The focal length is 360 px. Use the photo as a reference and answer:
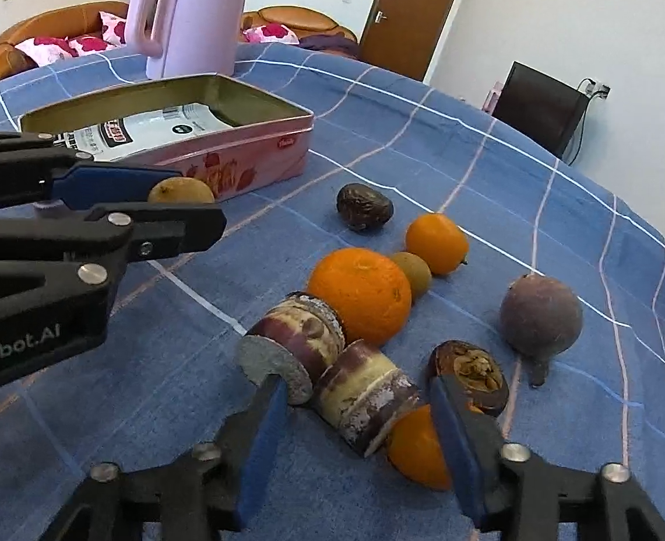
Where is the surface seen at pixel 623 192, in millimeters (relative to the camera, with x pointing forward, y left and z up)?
(1018, -1110, 321)

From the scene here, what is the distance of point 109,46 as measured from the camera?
1.831m

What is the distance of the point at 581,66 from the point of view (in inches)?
50.17

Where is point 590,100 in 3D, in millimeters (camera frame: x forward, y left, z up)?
(1113, -1082, 756)

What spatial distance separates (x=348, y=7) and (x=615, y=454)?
4425mm

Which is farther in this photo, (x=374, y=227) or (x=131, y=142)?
(x=131, y=142)

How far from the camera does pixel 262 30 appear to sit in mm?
2853

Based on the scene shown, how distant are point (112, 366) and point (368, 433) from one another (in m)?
0.102

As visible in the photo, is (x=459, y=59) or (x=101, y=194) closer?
(x=101, y=194)

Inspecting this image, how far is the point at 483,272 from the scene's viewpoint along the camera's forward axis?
232 mm

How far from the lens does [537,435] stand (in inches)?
5.49

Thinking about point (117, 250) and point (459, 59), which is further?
point (459, 59)

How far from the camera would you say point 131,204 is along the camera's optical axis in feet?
0.317

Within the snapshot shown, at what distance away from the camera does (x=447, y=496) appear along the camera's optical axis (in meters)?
0.112

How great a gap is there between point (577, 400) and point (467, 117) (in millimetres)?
336

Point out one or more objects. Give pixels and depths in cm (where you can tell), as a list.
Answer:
- dark wrinkled fruit (365, 206): 21.7 cm
- orange (417, 457): 10.7 cm
- purple mangosteen (542, 317): 15.8 cm
- small green fruit (411, 271)

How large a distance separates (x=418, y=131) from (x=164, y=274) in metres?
0.322

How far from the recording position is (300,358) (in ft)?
0.377
